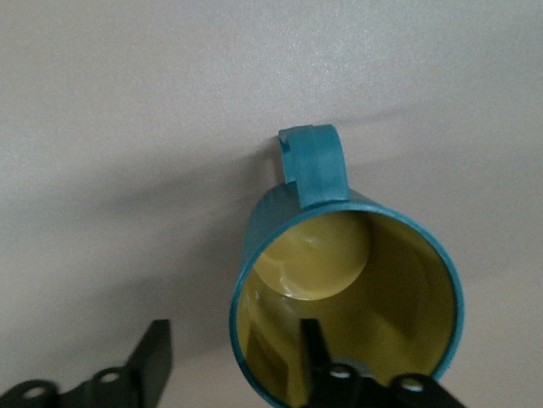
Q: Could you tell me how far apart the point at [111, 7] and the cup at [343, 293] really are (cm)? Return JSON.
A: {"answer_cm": 19.9}
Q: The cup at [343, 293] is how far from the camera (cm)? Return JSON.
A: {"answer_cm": 22.4}
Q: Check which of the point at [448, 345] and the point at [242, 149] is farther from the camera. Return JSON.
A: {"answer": "point at [242, 149]"}
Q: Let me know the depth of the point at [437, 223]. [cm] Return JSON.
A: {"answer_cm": 22.4}
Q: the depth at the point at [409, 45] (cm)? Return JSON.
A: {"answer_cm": 20.3}
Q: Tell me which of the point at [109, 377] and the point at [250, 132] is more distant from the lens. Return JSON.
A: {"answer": "point at [250, 132]"}
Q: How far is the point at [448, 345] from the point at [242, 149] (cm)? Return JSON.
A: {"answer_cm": 13.4}
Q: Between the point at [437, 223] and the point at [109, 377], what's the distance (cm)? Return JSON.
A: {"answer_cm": 18.6}
